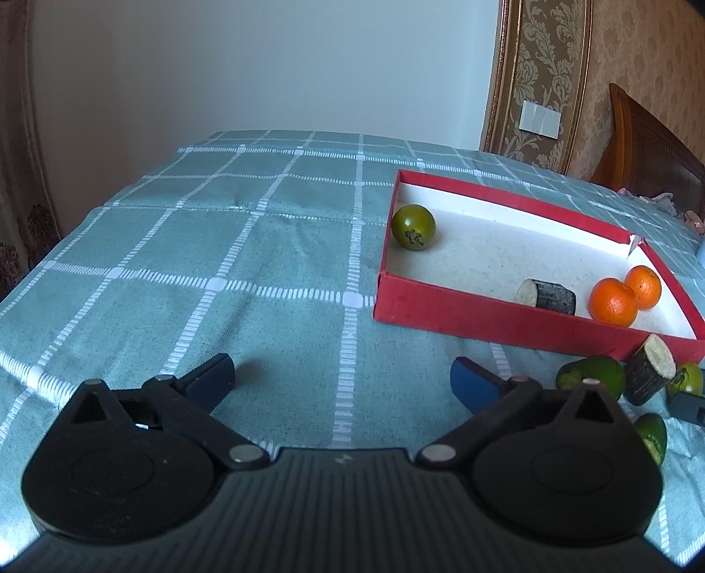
To place the box at column 495, row 239 at the horizontal centre of the image, should we move it left or right? Answer: left
Is the gripper opening of 0.05 m too narrow to fit around the green tomato at column 412, row 223? (yes/no) Answer: no
